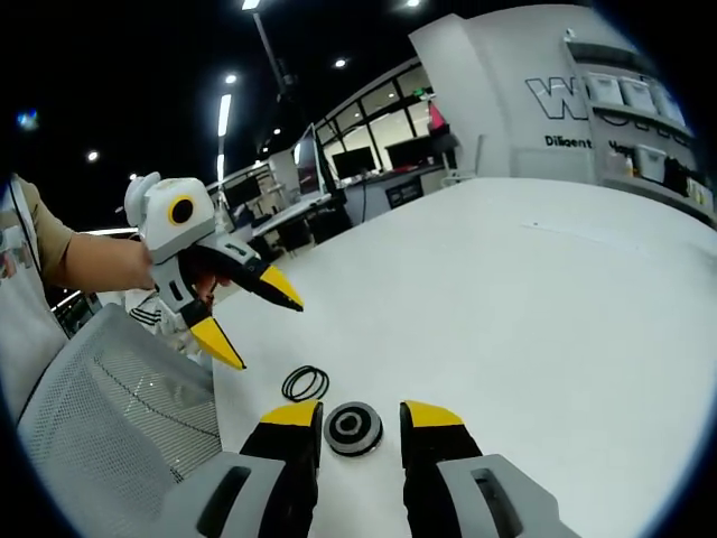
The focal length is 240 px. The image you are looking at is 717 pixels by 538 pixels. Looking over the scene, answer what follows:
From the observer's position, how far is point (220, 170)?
11.646ft

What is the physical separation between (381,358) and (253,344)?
0.639 ft

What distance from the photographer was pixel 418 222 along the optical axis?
55.7 cm

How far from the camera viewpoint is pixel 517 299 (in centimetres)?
22.6

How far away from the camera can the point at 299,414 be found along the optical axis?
0.085m

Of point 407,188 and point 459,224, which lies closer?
point 459,224

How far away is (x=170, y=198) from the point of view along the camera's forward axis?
14.2 cm

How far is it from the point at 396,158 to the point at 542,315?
3298mm

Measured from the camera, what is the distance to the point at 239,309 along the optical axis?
1.433ft

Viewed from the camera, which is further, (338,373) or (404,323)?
(404,323)

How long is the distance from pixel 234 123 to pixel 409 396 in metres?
3.964

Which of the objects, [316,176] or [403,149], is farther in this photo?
[403,149]

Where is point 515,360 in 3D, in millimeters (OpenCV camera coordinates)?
(133, 66, 165)

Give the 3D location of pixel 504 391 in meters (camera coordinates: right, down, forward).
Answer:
(0.111, 0.084, 0.146)

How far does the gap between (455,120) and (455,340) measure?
7.901 feet

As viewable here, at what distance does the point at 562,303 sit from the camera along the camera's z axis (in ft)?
0.627

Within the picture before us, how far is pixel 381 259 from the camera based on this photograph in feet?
1.404

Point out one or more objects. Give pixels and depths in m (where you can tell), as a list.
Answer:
- wheel [353, 426]: 0.146 m
- rings [305, 385]
